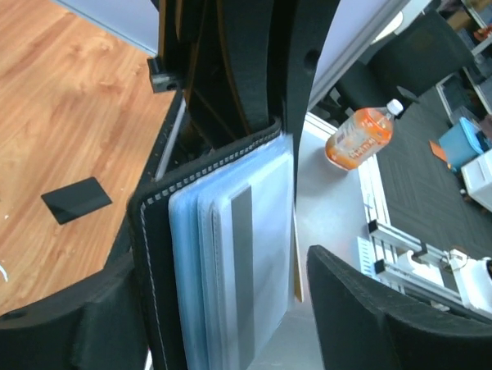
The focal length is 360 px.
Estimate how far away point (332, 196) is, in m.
0.834
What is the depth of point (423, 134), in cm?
375.4
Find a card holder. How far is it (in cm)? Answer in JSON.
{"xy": [149, 203], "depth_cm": 9.1}
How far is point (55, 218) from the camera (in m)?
0.481
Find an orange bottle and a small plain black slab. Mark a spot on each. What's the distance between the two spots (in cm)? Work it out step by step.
Orange bottle: pixel (361, 137), depth: about 83.0 cm
Small plain black slab: pixel (81, 197), depth: about 51.7 cm
Gap in the image plane: about 54.5 cm
Depth gap = 83.0 - 51.7 = 31.3 cm
Distance = sqrt(gap in the image plane^2 + depth gap^2) = sqrt(54.5^2 + 31.3^2) = 62.8 cm
